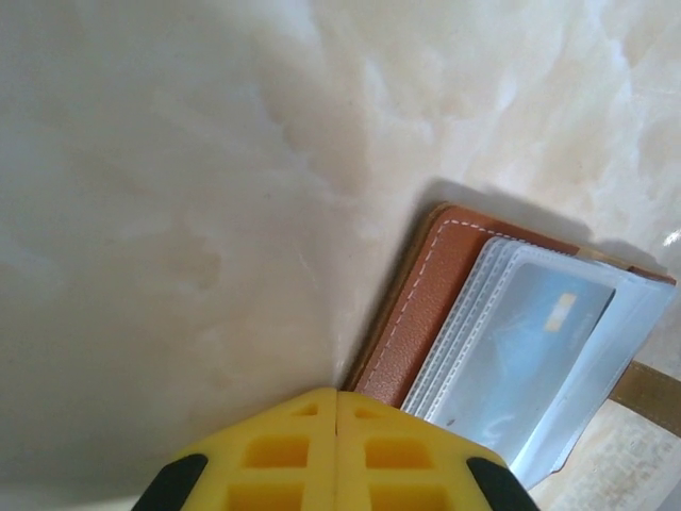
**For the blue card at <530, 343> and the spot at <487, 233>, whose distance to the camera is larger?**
The blue card at <530, 343>, I'd say.

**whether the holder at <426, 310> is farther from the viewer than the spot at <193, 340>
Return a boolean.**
True

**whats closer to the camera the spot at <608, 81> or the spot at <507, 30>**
The spot at <507, 30> is nearer.

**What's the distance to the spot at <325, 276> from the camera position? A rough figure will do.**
79 mm from the camera.

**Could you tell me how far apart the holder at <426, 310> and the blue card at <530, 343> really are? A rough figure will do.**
It comes to 39 mm.

